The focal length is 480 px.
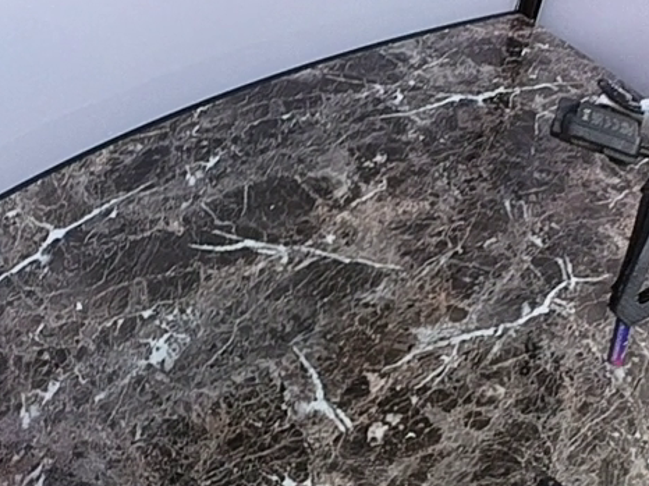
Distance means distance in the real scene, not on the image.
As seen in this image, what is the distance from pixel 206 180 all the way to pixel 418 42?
361 millimetres

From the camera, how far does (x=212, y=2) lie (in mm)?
447

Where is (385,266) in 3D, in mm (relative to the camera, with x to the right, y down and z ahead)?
(48, 19, 374)

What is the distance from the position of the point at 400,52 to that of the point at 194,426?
1.643 feet

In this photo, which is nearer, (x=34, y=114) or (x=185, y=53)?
(x=34, y=114)

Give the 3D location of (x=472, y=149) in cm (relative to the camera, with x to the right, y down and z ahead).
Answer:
(15.1, -9.6, 46.6)

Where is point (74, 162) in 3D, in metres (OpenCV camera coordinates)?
(-0.256, -0.085, 0.440)

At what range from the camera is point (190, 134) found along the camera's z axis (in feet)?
1.524

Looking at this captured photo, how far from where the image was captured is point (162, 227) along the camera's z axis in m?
0.391

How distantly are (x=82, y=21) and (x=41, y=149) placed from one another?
0.144 meters

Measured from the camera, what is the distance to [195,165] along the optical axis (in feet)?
1.437

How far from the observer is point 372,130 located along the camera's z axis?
0.476 metres

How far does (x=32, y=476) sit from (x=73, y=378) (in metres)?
0.080

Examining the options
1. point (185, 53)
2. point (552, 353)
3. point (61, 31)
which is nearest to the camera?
point (552, 353)

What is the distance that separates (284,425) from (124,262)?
18.7cm

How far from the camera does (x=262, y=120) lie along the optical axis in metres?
0.479

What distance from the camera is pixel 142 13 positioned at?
411 millimetres

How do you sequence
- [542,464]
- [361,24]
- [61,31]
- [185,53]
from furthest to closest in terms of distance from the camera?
[361,24], [185,53], [61,31], [542,464]

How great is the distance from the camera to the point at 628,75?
25.60 inches

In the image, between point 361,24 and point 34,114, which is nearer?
point 34,114

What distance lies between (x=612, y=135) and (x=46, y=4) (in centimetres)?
45.3

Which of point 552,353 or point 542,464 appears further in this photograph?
point 552,353

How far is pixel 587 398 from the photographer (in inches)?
12.12
